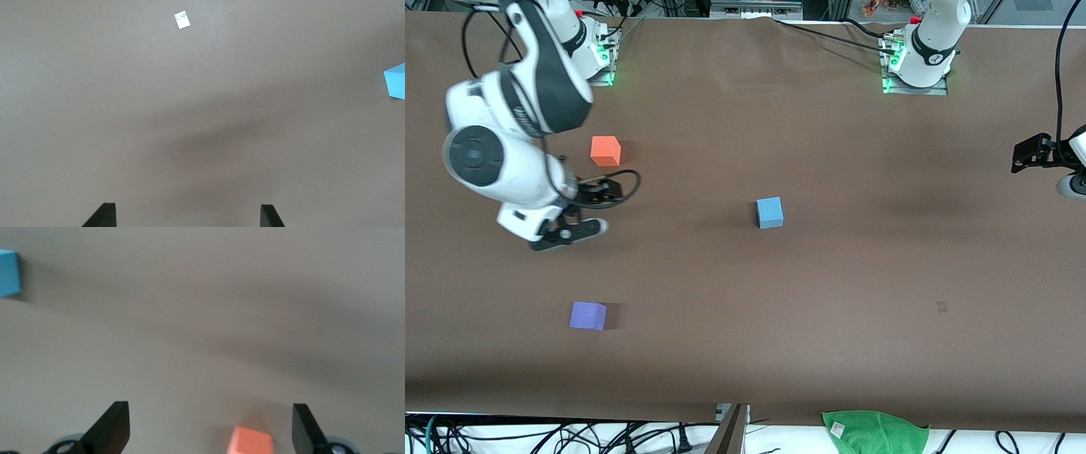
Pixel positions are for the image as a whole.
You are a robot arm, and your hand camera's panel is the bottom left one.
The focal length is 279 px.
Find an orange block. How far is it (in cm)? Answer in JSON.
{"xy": [249, 452], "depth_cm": 42.5}
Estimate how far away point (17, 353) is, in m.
0.46
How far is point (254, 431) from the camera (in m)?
0.47
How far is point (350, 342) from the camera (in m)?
0.41
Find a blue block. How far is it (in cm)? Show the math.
Location: (7, 273)
Edges: (10, 250), (10, 295)
Size in pixels = 295 - 250 = 45 px
Physical size ≈ 6.6 cm
Depth = focal length × physical size / size in pixels = 279 × 6.6 / 45 = 40.9 cm
